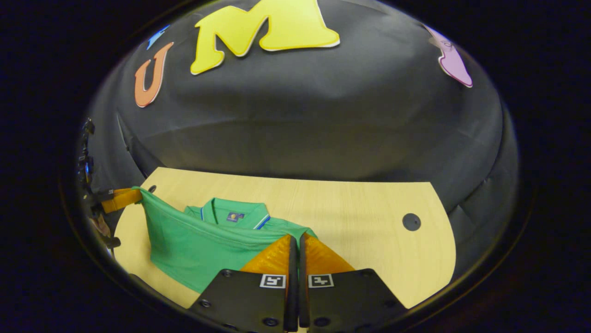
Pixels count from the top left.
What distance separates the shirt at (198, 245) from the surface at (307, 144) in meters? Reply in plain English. The distance is about 0.342 m.
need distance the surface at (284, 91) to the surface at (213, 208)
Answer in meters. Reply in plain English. Roughly 0.337 m.
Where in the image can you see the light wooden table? (369, 207)
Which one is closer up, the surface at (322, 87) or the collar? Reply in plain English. the surface at (322, 87)
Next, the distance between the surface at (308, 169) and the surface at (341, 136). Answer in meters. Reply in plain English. I get 0.137 m.
